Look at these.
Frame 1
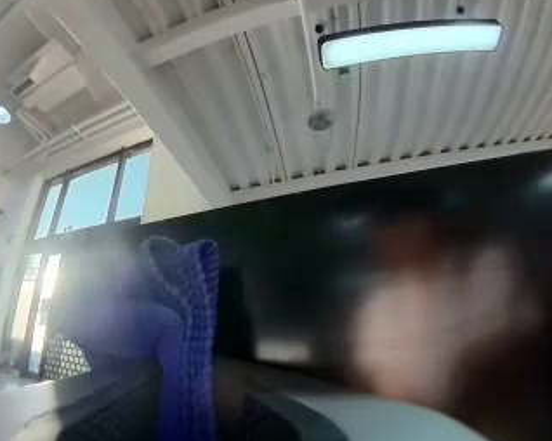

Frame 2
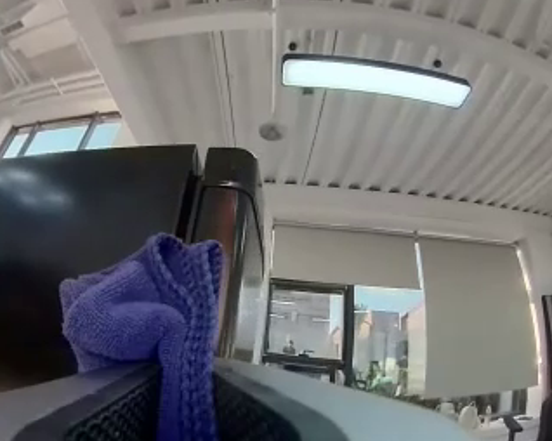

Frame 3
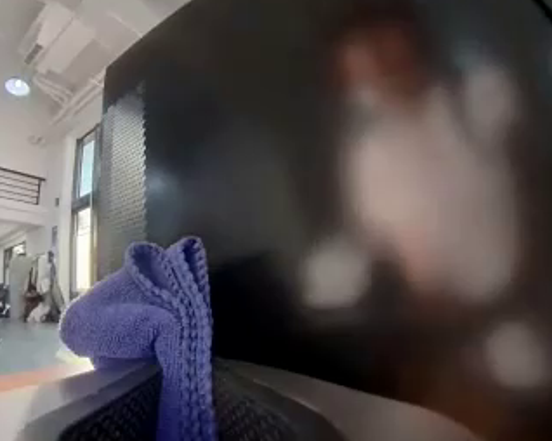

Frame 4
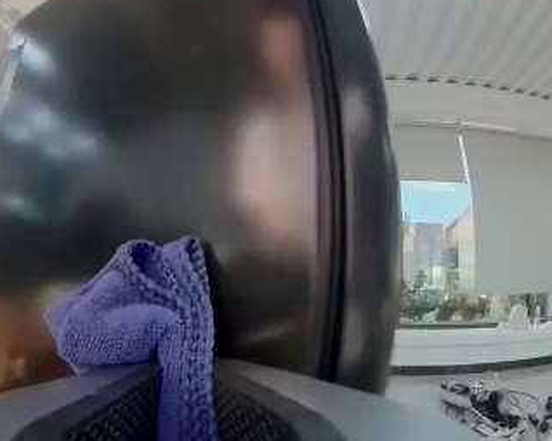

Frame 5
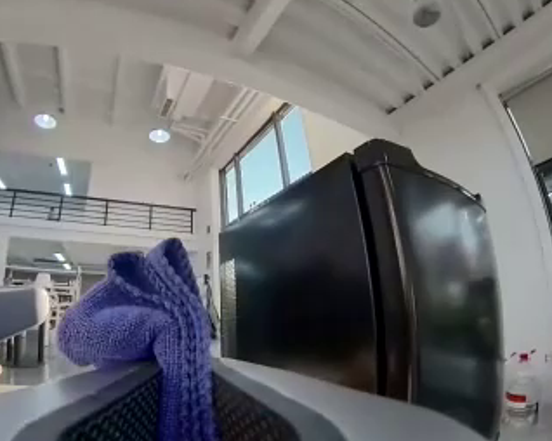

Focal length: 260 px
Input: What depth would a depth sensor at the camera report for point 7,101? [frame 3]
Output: The depth of point 7,101 is 368 centimeters.
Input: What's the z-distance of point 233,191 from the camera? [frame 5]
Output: In camera coordinates, point 233,191 has a depth of 660 centimeters.
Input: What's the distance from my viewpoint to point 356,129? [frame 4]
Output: From where the picture was taken, point 356,129 is about 12 centimeters away.
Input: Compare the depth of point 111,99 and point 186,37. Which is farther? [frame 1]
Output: Comparing point 186,37 and point 111,99, the more distant object is point 111,99.
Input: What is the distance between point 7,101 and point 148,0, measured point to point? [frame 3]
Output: Taking depth into account, point 7,101 and point 148,0 are 594 centimeters apart.
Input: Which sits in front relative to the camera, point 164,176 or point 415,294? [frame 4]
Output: In the depth comparison of point 164,176 and point 415,294, the closer one is point 164,176.
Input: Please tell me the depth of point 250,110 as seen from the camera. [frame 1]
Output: The camera sees point 250,110 at a depth of 211 centimeters.
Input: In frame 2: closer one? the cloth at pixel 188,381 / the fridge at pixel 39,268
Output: Depth-wise, of the cloth at pixel 188,381 and the fridge at pixel 39,268, the nearer is the cloth.
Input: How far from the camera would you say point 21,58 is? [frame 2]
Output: From the look of it, point 21,58 is 321 centimeters from the camera.
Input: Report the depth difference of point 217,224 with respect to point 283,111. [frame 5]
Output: Measured from the camera, point 217,224 sits behind point 283,111 by 150 centimeters.
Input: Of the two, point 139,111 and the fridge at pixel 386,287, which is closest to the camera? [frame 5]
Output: Weighing point 139,111 against the fridge at pixel 386,287 for camera distance, the nearer is the fridge at pixel 386,287.
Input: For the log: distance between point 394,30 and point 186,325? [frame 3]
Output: Point 186,325 lies at a distance from point 394,30 of about 17 centimeters.
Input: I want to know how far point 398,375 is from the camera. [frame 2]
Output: Point 398,375 sits 288 centimeters from the camera.
